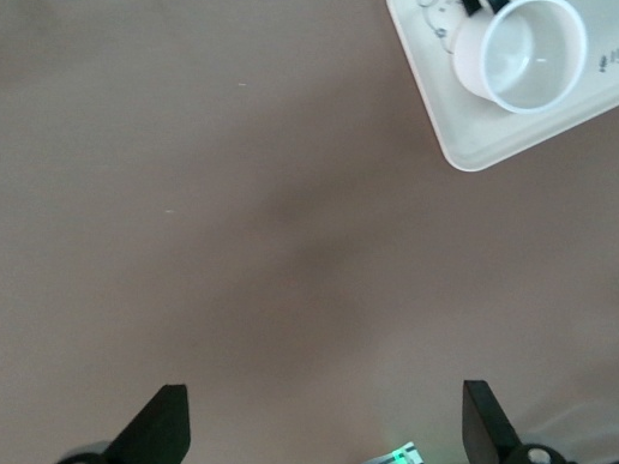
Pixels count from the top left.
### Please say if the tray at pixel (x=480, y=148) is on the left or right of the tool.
Right.

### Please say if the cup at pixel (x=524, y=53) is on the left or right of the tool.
Right.

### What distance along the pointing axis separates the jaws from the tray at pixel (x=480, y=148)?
34.2 centimeters.

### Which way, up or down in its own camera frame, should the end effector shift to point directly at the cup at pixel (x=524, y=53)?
Up.

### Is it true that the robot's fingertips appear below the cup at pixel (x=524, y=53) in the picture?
Yes.

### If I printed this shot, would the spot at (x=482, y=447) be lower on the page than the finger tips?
Yes.

